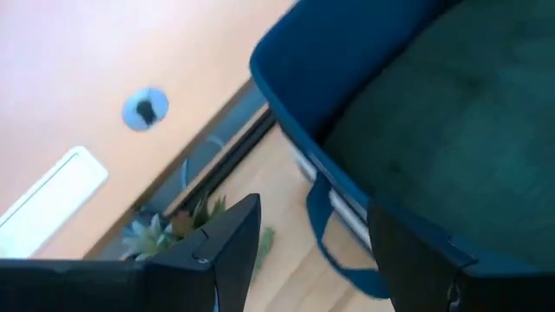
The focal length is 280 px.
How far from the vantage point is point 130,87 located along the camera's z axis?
1.494 feet

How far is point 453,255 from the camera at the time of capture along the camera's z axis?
61 mm

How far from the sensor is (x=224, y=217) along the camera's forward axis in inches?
3.26

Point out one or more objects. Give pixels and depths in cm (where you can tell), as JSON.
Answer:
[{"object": "small plant", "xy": [165, 230], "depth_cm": 37.6}, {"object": "small side handle", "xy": [319, 233]}]

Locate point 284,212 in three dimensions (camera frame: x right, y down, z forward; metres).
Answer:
(0.006, 0.076, 0.395)

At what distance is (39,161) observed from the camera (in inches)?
16.91

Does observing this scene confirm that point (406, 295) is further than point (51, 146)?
No

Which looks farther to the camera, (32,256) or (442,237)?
(32,256)

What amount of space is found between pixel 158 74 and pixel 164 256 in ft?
1.514

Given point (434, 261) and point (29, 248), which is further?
point (29, 248)

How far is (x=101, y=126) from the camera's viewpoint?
0.440 meters

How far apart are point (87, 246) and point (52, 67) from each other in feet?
1.054

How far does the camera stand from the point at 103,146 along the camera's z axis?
0.429m

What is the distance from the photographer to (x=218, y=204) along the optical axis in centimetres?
40.0

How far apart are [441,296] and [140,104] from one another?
0.479 m

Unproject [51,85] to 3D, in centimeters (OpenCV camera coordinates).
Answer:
(-38.6, -12.5, 47.0)

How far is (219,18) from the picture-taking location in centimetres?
47.8

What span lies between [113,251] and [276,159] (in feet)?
0.860
